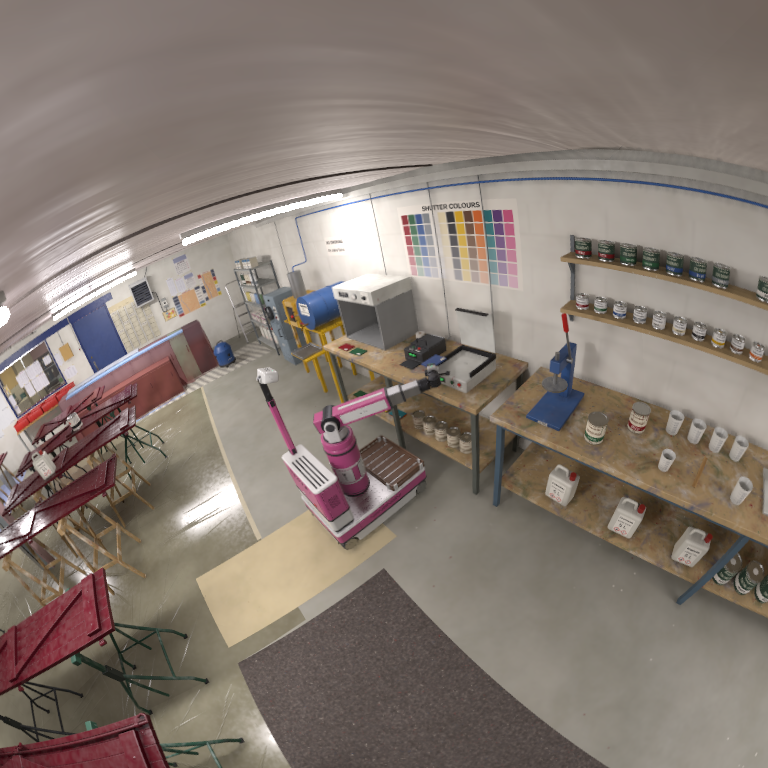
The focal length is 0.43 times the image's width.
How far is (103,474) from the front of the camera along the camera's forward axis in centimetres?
186.0

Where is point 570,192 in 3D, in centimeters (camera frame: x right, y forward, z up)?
(103.4, 141.8, 106.2)

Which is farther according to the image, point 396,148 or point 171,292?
point 171,292

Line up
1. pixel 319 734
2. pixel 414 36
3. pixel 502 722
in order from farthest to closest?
1. pixel 319 734
2. pixel 502 722
3. pixel 414 36

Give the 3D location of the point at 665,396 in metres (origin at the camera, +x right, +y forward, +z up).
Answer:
(1.699, 1.490, -0.075)

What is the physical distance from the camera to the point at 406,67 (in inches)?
12.56

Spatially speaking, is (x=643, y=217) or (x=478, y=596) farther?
(x=478, y=596)

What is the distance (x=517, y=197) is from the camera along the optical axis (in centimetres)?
168.6

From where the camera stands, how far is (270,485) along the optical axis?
292.2cm

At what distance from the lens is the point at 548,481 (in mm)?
1901

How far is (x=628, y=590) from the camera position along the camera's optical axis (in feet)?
4.594

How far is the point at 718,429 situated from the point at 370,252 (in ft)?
10.228

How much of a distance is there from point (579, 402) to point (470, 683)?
176.3 cm

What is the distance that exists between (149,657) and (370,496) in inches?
88.83

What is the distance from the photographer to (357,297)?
2727 mm

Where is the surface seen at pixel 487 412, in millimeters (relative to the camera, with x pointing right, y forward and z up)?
(929, 2865, -256)

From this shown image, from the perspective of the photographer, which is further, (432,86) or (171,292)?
(171,292)

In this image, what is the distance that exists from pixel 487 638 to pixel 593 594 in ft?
2.380

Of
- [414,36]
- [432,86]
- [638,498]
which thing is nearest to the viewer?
[414,36]

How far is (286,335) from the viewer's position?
4.787m

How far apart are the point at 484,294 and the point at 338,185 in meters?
1.387

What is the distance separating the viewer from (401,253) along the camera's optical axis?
2.722m

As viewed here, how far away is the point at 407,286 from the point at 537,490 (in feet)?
6.372
